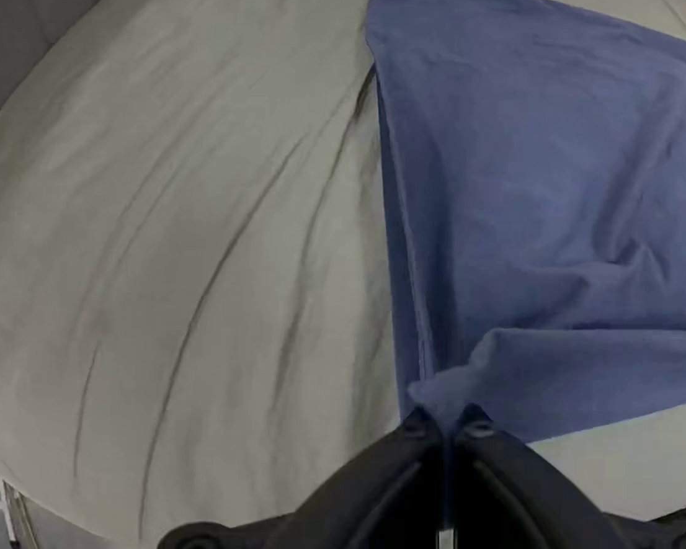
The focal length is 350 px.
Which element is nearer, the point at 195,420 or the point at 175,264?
the point at 195,420

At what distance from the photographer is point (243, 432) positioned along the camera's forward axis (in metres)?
0.153

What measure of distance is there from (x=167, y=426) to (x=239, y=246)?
0.100 metres

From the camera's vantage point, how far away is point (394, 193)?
7.63 inches

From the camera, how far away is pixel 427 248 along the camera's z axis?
7.11 inches

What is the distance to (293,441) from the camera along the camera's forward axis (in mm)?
150

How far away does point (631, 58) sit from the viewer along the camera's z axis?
243 mm

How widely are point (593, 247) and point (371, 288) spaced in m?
0.137

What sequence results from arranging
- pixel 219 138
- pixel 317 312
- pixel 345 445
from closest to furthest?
pixel 345 445 < pixel 317 312 < pixel 219 138

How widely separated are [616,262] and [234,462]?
9.32 inches

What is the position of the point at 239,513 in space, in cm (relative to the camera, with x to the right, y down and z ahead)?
(-5.5, 10.8, 13.8)

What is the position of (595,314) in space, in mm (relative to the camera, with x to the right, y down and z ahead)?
(134, 23, 155)

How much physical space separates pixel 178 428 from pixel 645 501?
24.9cm

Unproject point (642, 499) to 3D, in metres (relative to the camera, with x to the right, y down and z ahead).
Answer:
(0.152, 0.130, 0.117)

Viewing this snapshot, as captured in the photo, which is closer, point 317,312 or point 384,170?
point 317,312

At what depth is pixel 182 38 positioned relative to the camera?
0.290 m

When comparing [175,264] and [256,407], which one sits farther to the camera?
[175,264]

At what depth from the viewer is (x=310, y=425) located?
0.499 ft

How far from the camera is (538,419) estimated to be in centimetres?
14.3

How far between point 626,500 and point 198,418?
0.225 meters

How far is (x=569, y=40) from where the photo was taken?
254mm

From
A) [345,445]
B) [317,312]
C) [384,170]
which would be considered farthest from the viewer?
[384,170]

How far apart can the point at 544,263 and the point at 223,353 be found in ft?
0.575
